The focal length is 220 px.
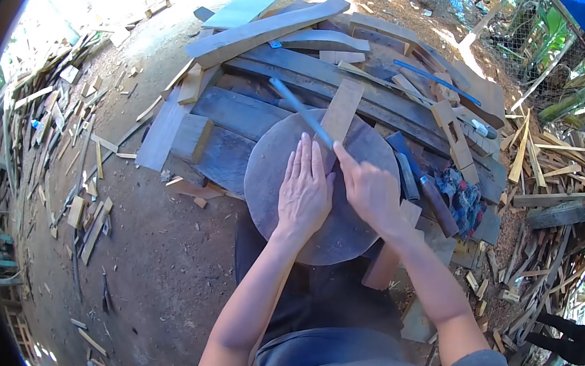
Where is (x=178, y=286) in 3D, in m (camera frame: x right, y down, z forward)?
(-0.646, 0.561, 1.007)

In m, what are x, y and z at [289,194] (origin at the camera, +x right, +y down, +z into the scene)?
(-0.005, 0.018, 0.350)

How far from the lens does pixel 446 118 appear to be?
1.294 ft

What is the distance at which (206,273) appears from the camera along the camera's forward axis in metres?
1.024

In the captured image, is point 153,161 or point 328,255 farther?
point 153,161

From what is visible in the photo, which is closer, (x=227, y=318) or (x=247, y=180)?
(x=227, y=318)

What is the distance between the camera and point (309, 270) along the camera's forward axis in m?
0.527

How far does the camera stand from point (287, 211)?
342 millimetres

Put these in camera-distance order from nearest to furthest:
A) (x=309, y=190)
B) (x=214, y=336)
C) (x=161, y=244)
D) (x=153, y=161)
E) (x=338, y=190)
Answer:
(x=214, y=336), (x=309, y=190), (x=338, y=190), (x=153, y=161), (x=161, y=244)

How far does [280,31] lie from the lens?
0.508m

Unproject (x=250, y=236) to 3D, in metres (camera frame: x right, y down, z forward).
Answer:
(-0.115, 0.143, 0.573)

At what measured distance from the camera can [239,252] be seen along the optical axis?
558 millimetres

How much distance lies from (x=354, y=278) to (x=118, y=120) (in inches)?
74.72

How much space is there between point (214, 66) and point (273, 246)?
45.9cm

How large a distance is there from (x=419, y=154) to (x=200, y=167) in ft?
1.672

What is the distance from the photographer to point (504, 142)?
1.119m

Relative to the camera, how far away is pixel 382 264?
36.0 cm

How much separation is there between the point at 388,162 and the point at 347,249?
178mm

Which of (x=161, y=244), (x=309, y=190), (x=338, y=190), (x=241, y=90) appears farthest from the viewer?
(x=161, y=244)

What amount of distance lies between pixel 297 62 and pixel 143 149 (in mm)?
436

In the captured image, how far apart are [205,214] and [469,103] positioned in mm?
1251

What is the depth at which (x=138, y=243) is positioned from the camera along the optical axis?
105.9cm
